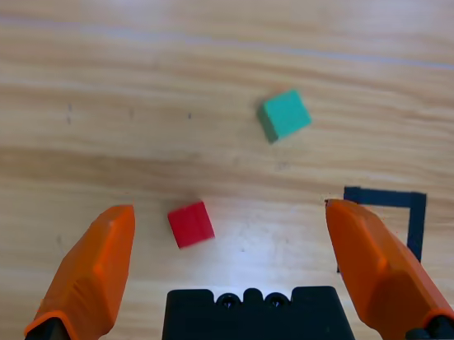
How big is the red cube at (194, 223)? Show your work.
Actual size ≈ 3.9 cm
Endpoints: (173, 231), (209, 218)
Apparent size = √((209 − 173)² + (231 − 218)²) = 38 px
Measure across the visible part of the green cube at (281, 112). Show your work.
Actual size ≈ 4.1 cm
Endpoints: (274, 98), (291, 133)
Apparent size = √((291 − 274)² + (133 − 98)²) = 39 px
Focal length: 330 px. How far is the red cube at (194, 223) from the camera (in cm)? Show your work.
Depth = focal length × actual size ÷ apparent size = 330 × 3.9 ÷ 38 = 33.9 cm
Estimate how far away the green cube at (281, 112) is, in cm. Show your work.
Depth = focal length × actual size ÷ apparent size = 330 × 4.1 ÷ 39 = 34.7 cm
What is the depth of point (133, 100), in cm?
37.2
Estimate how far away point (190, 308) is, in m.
0.08
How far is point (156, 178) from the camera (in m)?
0.37
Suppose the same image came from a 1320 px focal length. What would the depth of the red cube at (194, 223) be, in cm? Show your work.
Depth = focal length × actual size ÷ apparent size = 1320 × 3.9 ÷ 38 = 135.5 cm
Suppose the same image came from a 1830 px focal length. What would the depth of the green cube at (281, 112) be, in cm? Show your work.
Depth = focal length × actual size ÷ apparent size = 1830 × 4.1 ÷ 39 = 192.4 cm
